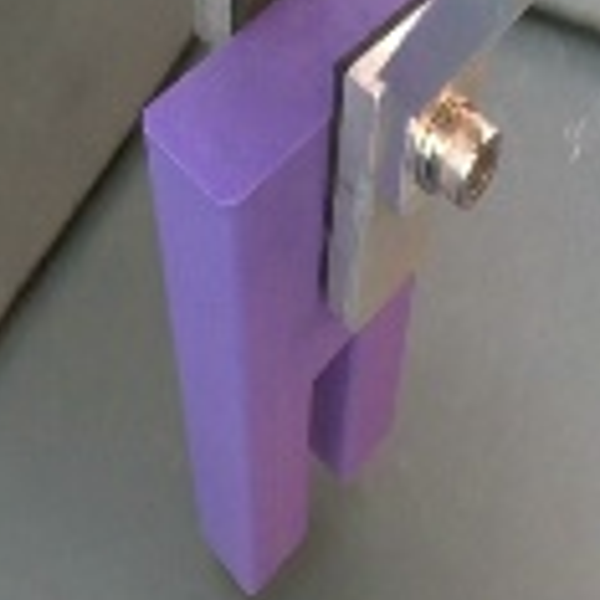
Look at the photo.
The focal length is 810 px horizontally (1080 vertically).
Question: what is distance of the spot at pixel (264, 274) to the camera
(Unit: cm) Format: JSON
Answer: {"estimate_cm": 13.7}

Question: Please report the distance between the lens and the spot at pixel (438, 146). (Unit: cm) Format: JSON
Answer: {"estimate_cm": 12.4}

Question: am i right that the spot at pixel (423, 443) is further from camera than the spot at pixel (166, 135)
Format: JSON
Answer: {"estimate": true}

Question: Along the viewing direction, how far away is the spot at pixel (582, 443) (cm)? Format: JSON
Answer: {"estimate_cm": 24.2}

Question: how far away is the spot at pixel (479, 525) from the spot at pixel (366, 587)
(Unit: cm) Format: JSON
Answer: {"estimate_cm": 3.6}

